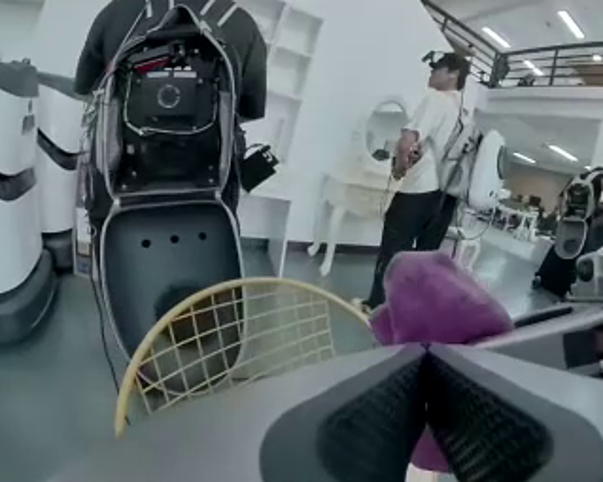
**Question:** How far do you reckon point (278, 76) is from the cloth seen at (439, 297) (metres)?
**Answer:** 2.28

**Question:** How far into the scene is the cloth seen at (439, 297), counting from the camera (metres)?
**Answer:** 0.14

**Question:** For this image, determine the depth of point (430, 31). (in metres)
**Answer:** 2.11

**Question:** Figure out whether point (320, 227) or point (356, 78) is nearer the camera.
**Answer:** point (356, 78)

